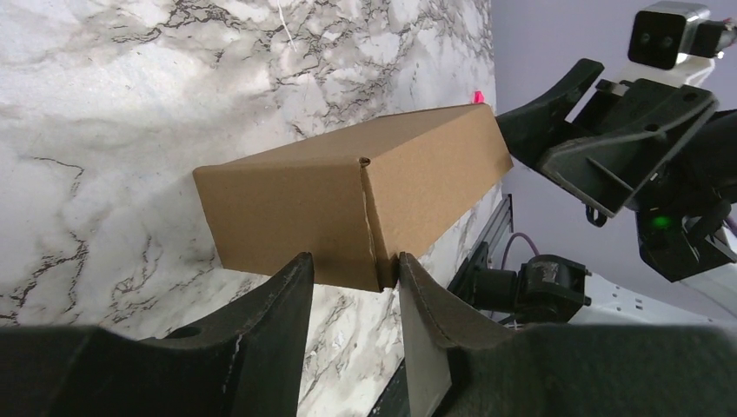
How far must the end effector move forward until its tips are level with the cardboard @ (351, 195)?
~9 mm
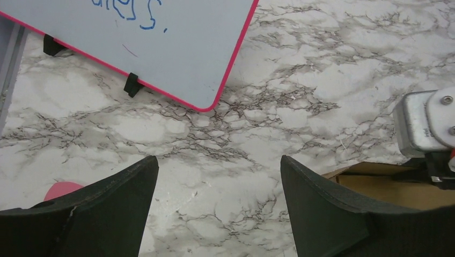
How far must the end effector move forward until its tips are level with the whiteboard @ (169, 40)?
~228 mm
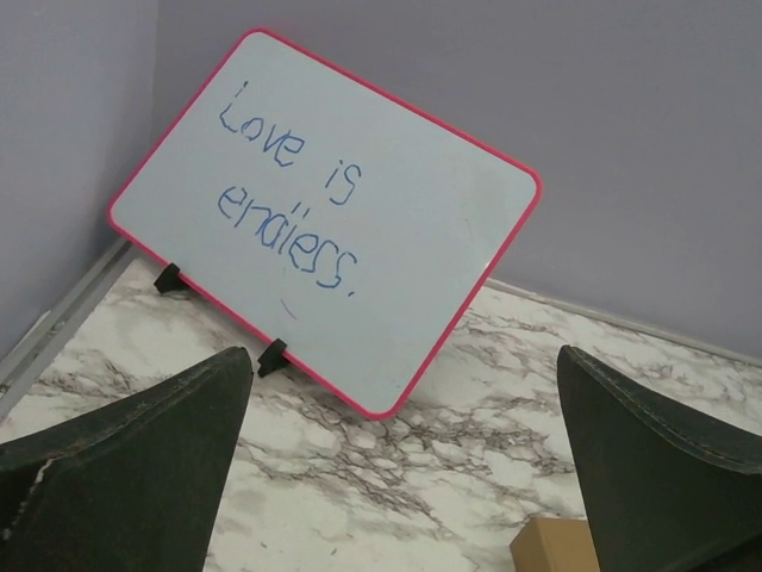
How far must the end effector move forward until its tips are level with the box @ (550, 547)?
~28 mm
